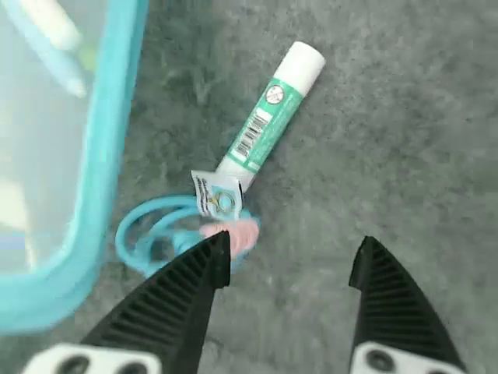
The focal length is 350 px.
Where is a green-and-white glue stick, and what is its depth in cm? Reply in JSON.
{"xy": [298, 72], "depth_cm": 18.6}
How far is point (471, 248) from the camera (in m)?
0.216
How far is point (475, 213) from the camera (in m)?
0.214
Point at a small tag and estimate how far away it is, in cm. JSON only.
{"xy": [219, 191], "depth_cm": 19.2}
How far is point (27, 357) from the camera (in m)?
0.218
